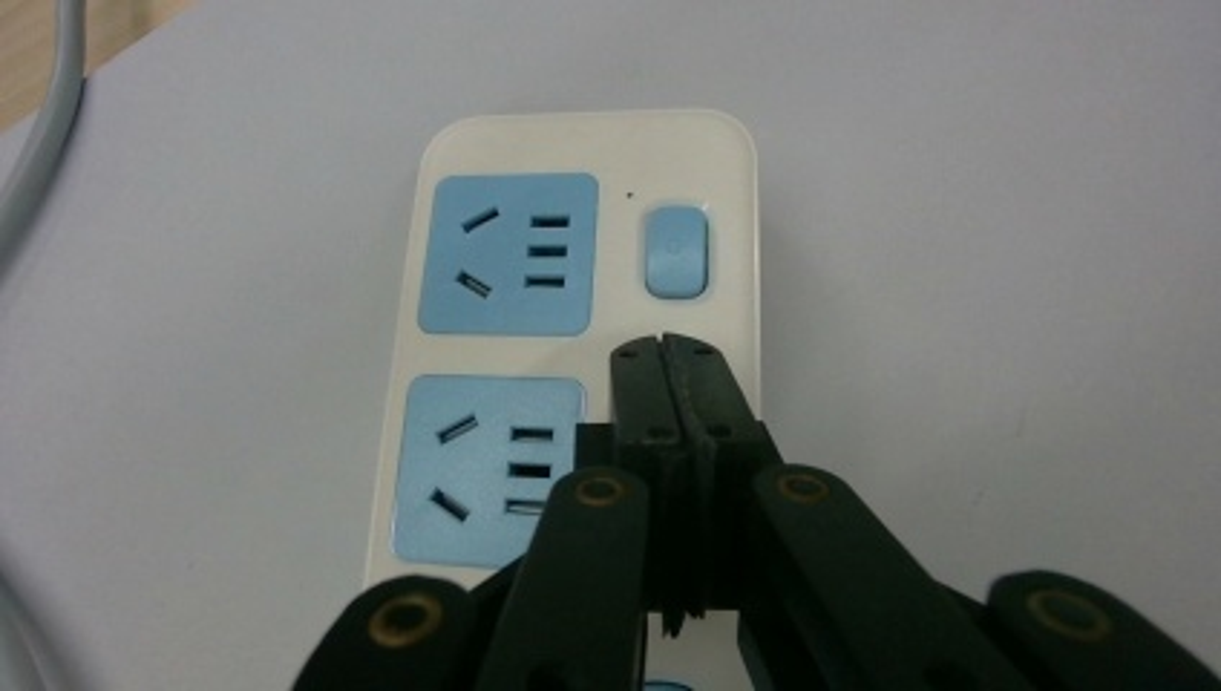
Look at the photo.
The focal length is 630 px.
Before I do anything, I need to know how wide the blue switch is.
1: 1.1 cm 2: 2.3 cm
1
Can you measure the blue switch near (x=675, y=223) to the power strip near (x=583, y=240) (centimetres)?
1.8 cm
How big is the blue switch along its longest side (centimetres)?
1.8 cm
